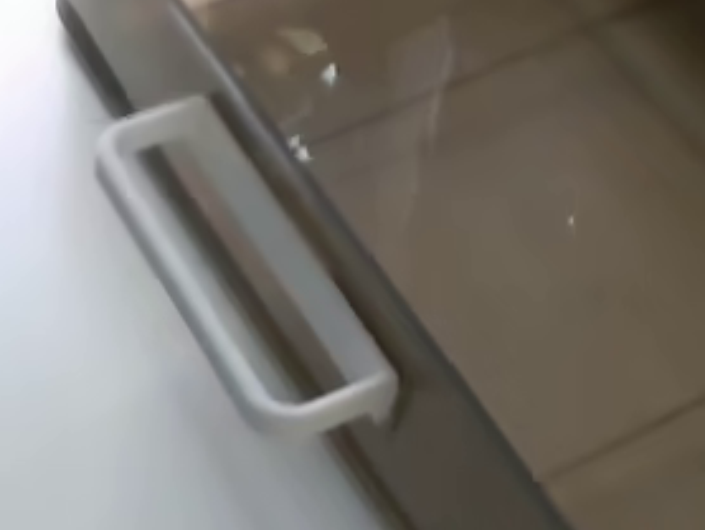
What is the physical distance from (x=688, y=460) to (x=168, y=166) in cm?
16.5

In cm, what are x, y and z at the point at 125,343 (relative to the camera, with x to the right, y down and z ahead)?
(-6.4, 2.2, 43.0)

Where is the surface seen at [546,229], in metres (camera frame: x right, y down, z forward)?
(0.058, -0.010, 0.470)

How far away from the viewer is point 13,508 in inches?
15.72

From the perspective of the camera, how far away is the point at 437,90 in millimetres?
495

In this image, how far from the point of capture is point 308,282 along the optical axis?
38.8 cm

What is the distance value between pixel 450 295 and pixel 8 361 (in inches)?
5.07

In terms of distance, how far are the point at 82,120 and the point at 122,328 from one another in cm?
7.5

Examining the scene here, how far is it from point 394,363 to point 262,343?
0.070 meters

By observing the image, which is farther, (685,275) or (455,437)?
(685,275)

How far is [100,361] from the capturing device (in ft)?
1.397

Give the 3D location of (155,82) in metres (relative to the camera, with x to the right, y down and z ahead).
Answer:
(-0.056, -0.052, 0.441)

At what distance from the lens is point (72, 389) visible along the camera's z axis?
42.0cm

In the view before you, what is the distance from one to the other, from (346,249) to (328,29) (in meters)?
0.155

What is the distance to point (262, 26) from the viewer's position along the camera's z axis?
50.1 centimetres

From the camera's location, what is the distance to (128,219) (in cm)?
37.5

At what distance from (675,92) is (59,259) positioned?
20.2 cm

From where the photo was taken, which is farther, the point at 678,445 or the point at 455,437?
the point at 678,445

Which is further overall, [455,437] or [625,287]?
[625,287]

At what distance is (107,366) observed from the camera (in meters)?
0.425

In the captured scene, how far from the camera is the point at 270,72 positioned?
19.35 inches
